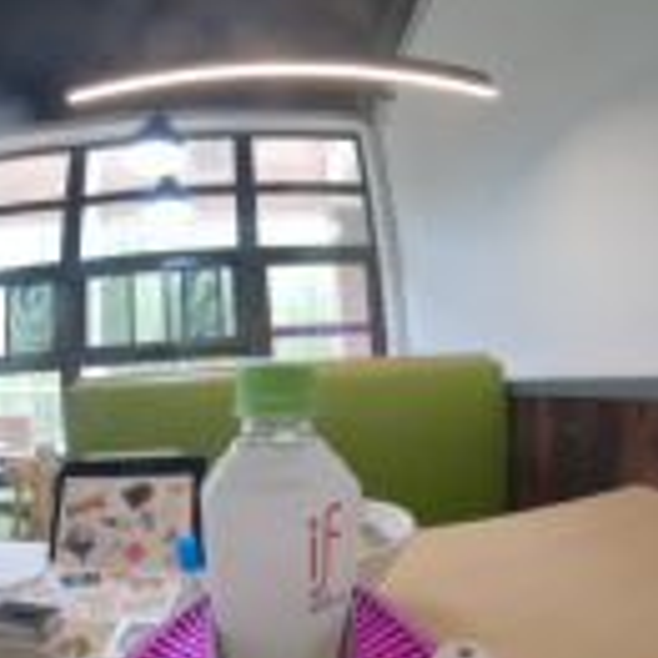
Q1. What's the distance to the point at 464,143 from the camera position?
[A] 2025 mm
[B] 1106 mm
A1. [A] 2025 mm

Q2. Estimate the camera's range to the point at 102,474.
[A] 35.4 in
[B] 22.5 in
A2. [B] 22.5 in

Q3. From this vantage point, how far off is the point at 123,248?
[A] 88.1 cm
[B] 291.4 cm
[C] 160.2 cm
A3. [B] 291.4 cm

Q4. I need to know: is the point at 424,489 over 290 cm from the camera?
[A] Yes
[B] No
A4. [B] No

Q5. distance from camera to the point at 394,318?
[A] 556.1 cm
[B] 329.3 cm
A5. [B] 329.3 cm

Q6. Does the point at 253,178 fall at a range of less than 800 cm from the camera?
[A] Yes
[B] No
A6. [A] Yes

